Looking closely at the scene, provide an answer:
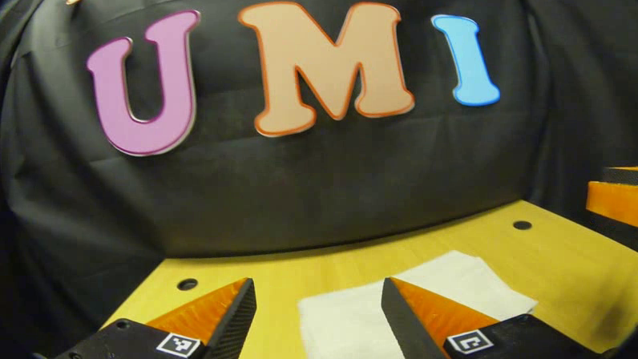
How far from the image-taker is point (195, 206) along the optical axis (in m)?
0.50

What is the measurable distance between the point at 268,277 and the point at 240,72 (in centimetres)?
48.3

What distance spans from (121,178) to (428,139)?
682 mm

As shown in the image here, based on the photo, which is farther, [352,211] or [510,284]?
[352,211]

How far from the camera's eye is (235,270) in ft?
1.87

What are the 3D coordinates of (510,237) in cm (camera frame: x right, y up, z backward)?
(46.0, -16.4, -48.0)

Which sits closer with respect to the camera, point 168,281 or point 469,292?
point 469,292

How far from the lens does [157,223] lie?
508 mm

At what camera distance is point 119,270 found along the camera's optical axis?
0.53 meters

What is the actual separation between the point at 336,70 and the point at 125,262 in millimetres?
774

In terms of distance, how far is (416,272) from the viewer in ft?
1.51

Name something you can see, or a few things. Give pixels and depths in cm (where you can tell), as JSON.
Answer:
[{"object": "tabletop", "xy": [577, 271]}, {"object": "trousers", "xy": [369, 334], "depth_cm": 30.9}]

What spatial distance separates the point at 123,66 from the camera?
0.35 meters

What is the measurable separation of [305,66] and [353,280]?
48.0 cm

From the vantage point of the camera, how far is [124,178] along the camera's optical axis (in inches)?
17.48

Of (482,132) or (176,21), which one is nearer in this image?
(176,21)

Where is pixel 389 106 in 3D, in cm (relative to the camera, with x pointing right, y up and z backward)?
(14.0, 16.5, -47.7)

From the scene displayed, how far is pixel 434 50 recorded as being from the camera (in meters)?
0.46
